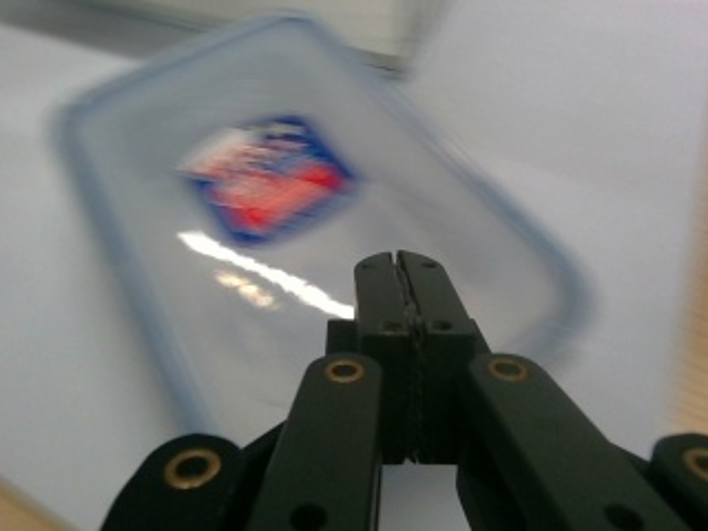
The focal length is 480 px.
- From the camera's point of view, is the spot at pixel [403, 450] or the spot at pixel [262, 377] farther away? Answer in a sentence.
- Measured from the camera, the farther of the spot at pixel [262, 377] and the spot at pixel [403, 450] is the spot at pixel [262, 377].
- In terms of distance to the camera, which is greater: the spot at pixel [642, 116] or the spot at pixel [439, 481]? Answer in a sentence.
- Ranking the spot at pixel [642, 116] and the spot at pixel [439, 481] by depth, the farther comes out as the spot at pixel [642, 116].
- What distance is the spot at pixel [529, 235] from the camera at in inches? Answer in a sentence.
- The z-distance from the camera to the spot at pixel [529, 235] is 9.4 inches.
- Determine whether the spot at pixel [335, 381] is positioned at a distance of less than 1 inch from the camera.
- nope
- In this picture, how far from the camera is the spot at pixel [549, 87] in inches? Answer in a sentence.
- From where the picture was taken, the spot at pixel [549, 87] is about 11.4 inches away.
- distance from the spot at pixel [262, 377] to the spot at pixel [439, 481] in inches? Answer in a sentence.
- The direct distance between the spot at pixel [262, 377] and the spot at pixel [439, 481] works out to 3.3 inches.
